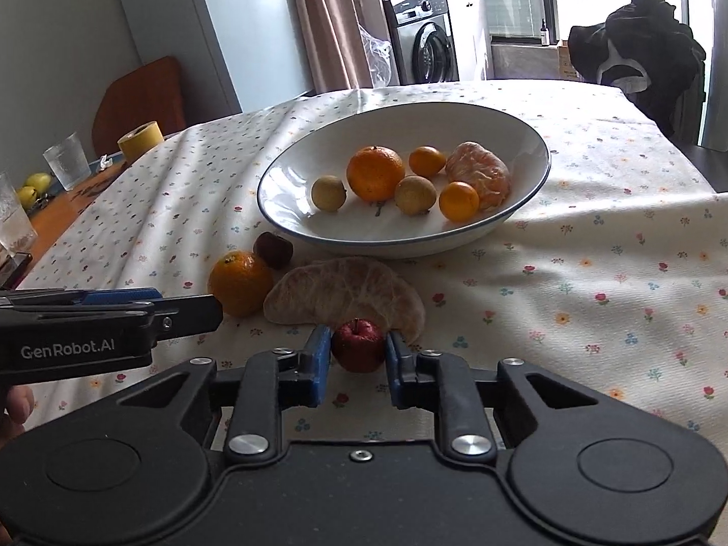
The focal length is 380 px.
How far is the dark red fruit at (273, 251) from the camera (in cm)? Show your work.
True size ~ 2.6 cm
Edge pixels: (255, 242), (291, 260)
Apparent size = sqrt((291 - 255)**2 + (260 - 242)**2) = 40 px
Distance from the camera = focal length * true size / apparent size = 380 * 2.6 / 40 = 24.7 cm
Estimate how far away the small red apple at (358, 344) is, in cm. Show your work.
True size ~ 1.9 cm
Edge pixels: (358, 318), (358, 373)
Apparent size = 373 - 318 = 55 px
Distance from the camera = focal length * true size / apparent size = 380 * 1.9 / 55 = 13.1 cm
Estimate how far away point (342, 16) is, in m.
1.183
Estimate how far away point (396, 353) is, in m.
0.111
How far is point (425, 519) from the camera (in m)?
0.041
